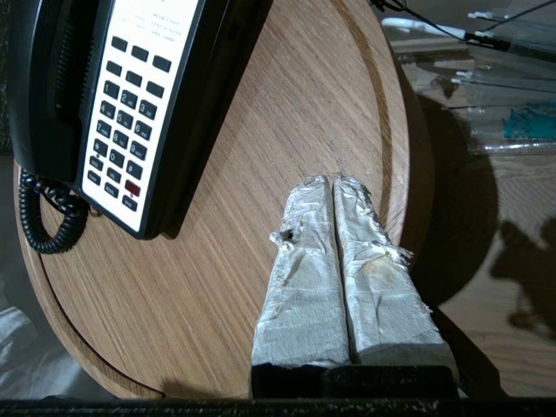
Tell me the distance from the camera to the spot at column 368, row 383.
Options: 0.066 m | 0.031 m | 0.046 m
0.066 m
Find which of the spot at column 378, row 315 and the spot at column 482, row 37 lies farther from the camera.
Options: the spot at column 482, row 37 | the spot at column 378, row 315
the spot at column 482, row 37
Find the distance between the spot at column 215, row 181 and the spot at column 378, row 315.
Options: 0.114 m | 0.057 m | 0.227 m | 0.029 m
0.227 m
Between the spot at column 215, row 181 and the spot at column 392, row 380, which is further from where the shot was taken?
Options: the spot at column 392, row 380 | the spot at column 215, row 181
the spot at column 215, row 181
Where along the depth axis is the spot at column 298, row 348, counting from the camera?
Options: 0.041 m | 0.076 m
0.076 m
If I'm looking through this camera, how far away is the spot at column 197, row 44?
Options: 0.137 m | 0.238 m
0.238 m
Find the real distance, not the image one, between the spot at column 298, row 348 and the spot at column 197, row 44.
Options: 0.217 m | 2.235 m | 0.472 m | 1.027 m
0.217 m
